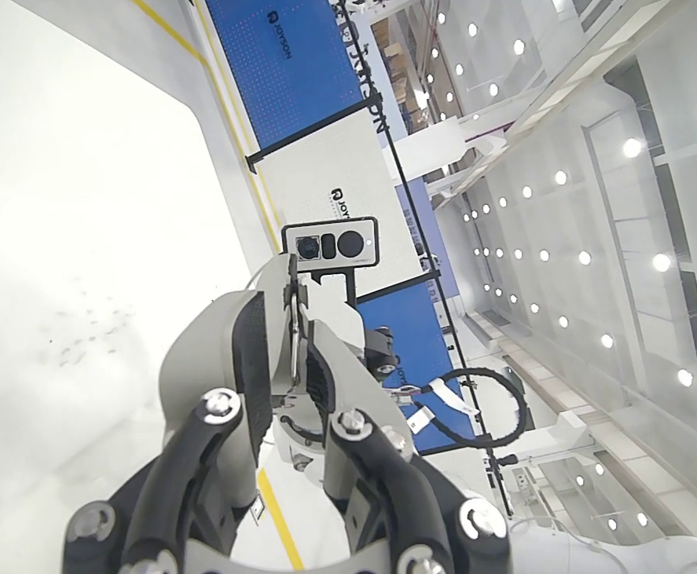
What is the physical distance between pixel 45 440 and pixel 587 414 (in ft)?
24.787

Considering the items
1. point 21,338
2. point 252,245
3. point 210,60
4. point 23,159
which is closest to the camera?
point 21,338

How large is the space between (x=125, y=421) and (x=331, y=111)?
3.064 metres

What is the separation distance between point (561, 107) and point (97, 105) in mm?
7271

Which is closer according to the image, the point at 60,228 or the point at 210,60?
the point at 60,228

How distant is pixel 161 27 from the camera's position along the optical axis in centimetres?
231.3

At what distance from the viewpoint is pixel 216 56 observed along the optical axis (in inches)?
118.93

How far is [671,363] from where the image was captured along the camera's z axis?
550.0 centimetres

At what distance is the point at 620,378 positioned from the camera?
6329 mm

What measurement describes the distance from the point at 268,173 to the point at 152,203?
2819 millimetres

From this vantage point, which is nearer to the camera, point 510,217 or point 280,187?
point 280,187

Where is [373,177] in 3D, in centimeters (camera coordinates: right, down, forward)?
(18.5, -83.1, 303.3)

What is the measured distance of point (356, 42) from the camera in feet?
9.646

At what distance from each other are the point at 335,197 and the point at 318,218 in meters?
0.213

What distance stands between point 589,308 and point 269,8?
6408 millimetres

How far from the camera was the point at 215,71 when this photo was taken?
3053 mm

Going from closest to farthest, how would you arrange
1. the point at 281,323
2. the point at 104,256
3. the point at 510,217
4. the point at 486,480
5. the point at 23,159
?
1. the point at 281,323
2. the point at 23,159
3. the point at 104,256
4. the point at 486,480
5. the point at 510,217

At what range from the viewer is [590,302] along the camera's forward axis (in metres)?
6.648

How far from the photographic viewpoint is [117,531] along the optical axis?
0.061 metres

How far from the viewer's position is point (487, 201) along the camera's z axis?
26.520ft

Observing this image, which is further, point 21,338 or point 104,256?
point 104,256

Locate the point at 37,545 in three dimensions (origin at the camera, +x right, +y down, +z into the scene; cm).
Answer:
(-20.3, 16.8, 19.6)

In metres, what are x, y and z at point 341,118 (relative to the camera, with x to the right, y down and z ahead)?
(-0.060, -1.273, 2.996)
